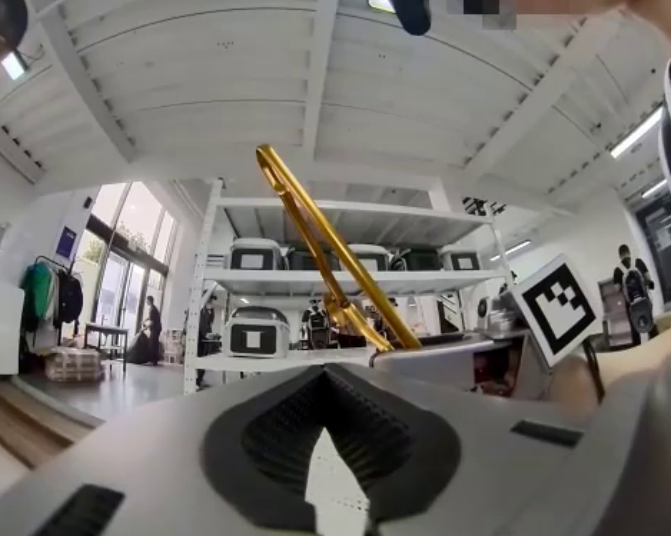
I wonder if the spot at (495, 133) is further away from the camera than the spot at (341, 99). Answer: Yep
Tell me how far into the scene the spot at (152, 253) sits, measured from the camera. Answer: 4.09 m
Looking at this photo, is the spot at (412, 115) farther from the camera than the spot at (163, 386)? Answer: Nope
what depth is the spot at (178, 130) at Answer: 1.49 m
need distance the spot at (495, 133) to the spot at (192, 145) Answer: 3.09 m
